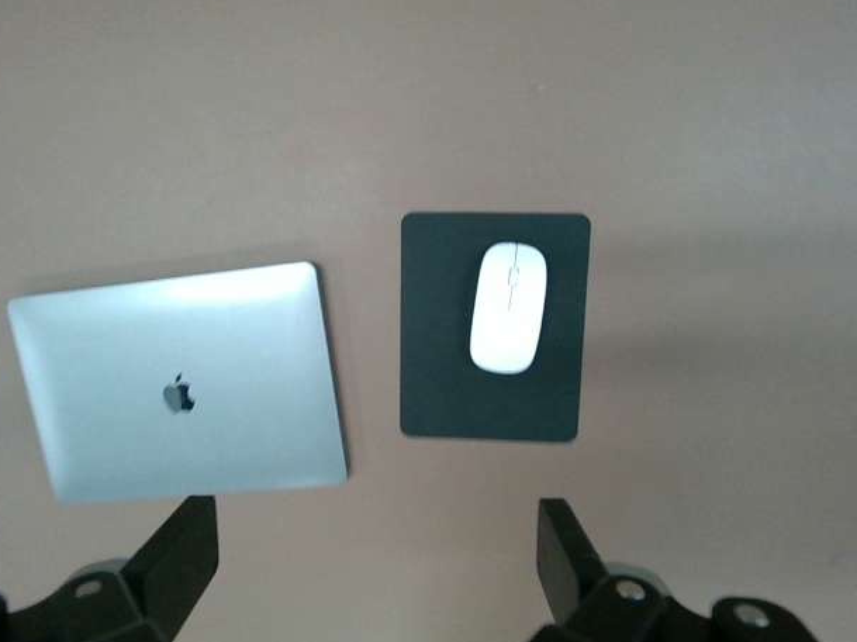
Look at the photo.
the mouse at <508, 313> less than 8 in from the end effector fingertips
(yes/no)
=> No
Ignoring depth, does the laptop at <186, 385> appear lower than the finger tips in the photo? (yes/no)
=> No
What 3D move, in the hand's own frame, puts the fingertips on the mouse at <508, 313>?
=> Right: 3.7 in, up: 1.6 in, forward: 12.1 in
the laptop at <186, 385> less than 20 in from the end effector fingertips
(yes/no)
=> Yes
